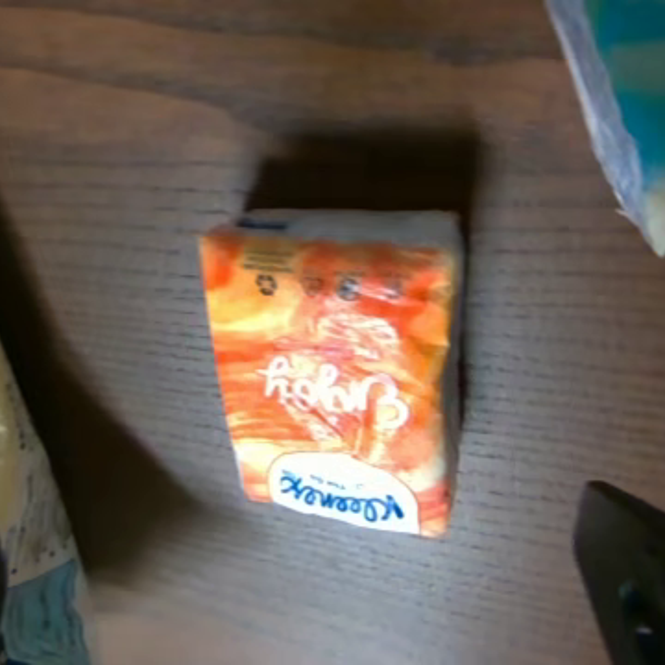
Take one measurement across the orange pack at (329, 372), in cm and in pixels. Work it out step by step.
True size: about 5.0 cm
Edges: (218, 371), (447, 374)
Size in the image = sqrt((447 - 218)^2 + (374 - 371)^2) = 229 px
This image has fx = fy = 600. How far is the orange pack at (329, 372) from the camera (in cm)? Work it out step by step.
Depth = focal length * true size / size in the image = 600 * 5.0 / 229 = 13.1 cm
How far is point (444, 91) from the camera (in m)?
0.123
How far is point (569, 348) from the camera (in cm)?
13.9
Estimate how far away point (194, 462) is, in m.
0.192
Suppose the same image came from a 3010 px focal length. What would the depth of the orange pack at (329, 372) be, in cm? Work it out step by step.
Depth = focal length * true size / size in the image = 3010 * 5.0 / 229 = 65.7 cm
